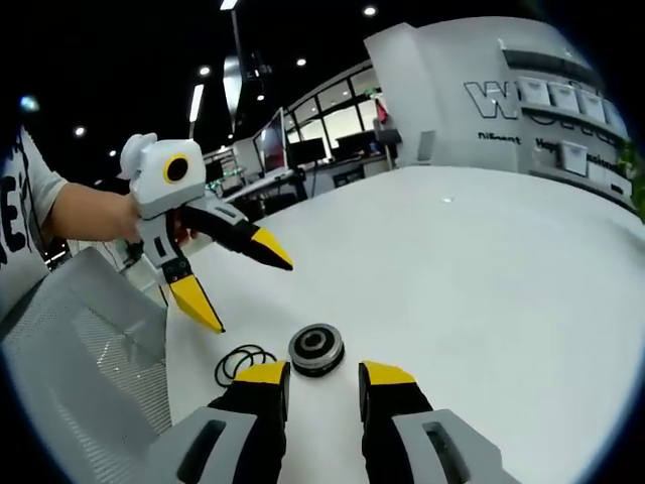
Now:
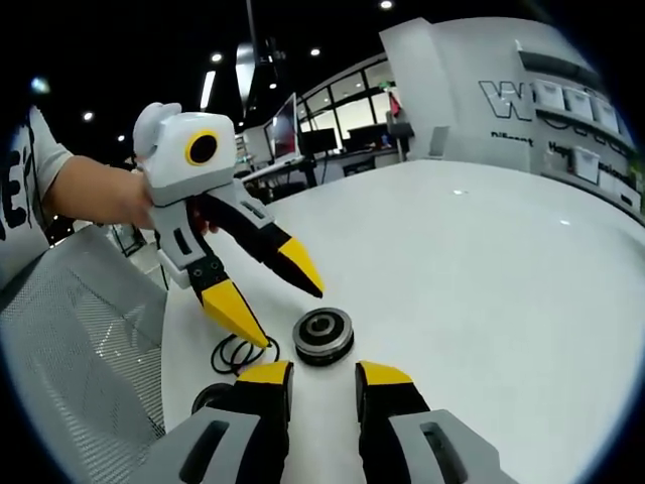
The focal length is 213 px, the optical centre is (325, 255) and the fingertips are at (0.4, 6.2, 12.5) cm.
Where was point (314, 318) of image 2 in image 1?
[308, 334]
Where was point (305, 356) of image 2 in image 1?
[300, 368]
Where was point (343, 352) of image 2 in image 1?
[335, 364]
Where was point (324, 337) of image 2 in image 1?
[316, 351]
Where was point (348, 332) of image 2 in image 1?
[338, 345]
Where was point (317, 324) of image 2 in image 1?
[310, 339]
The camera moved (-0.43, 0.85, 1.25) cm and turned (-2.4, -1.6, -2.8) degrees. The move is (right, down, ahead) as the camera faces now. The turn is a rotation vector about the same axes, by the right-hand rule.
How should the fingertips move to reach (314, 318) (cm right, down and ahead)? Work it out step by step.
Match in image 1: (308, 334)
Lens distortion: small
Corrected for the turn = (308, 334) rotated by (2.4, 1.6, 2.8) degrees = (311, 323)
Disparity in y = 323 − 318 = 5 px, too small to triangulate
Estimated depth ≈ 14.7 cm
Right of the camera ≈ -0.7 cm
Down from the camera ≈ 4.5 cm
From the fingertips = (right, down, depth) − fingertips = (-0.7, 4.5, 14.7) − (0.4, 6.2, 12.5) = (-1.1, -1.7, 2.2) cm
Between the fingers? no
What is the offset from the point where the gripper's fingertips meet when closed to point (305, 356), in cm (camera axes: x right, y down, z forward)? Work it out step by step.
Match in image 1: (300, 368)
Lens distortion: too large to triangulate
Estimated depth ≈ 13.1 cm
Right of the camera ≈ -1.3 cm
Down from the camera ≈ 6.7 cm
From the fingertips = (right, down, depth) − fingertips = (-1.3, 6.7, 13.1) − (0.4, 6.2, 12.5) = (-1.7, 0.5, 0.6) cm
Between the fingers? maybe
